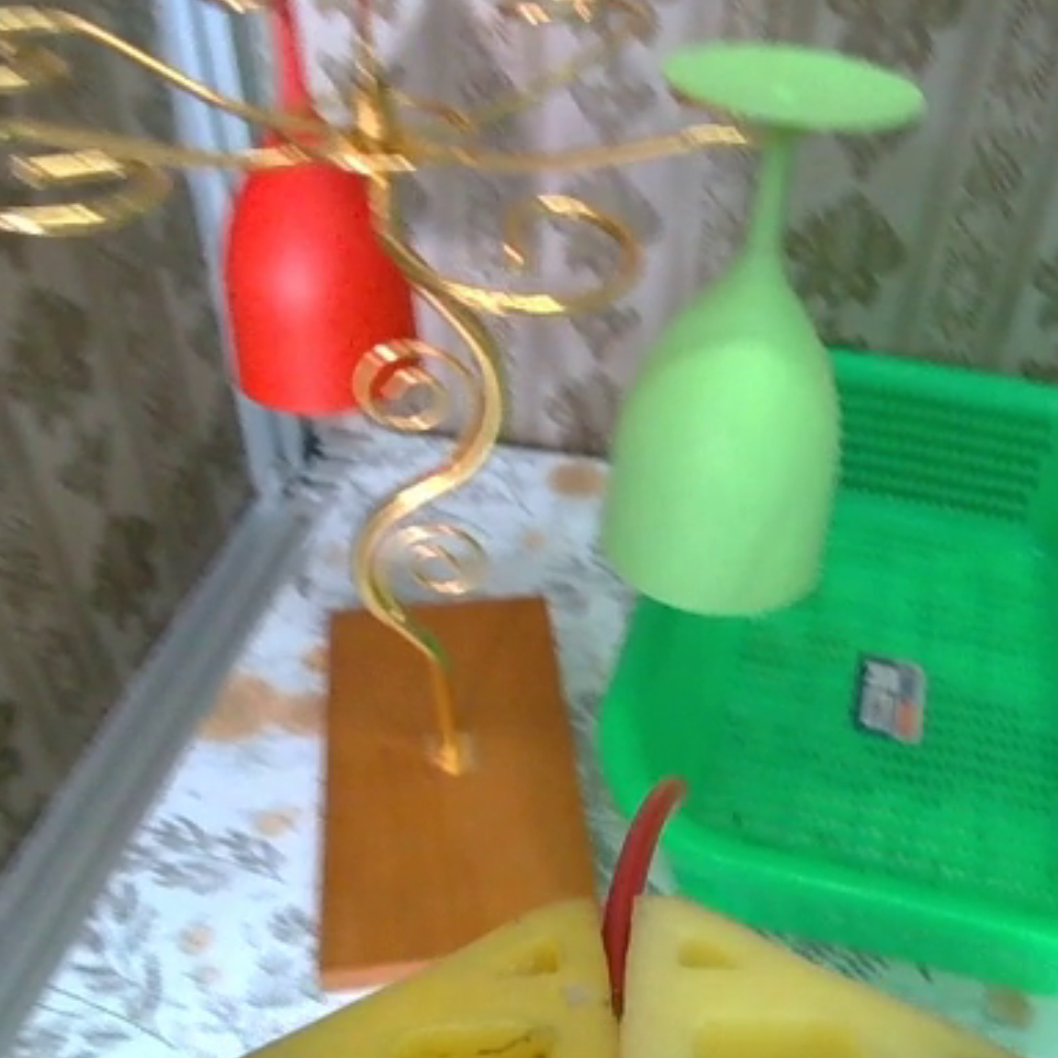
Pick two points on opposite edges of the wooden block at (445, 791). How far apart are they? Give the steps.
Actual span ≈ 11.6 cm
Edge pixels: (327, 802), (577, 780)
Span in pixels = sqrt((577 - 327)^2 + (802 - 780)^2) = 251 px
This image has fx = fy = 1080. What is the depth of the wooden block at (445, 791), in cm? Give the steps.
Distance = focal length * actual span / span in pixels = 1080 * 11.6 / 251 = 49.9 cm
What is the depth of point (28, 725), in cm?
53.9
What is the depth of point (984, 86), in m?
0.55
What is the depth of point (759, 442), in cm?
34.1
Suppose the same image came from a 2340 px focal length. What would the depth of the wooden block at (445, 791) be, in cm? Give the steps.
Distance = focal length * actual span / span in pixels = 2340 * 11.6 / 251 = 108.1 cm
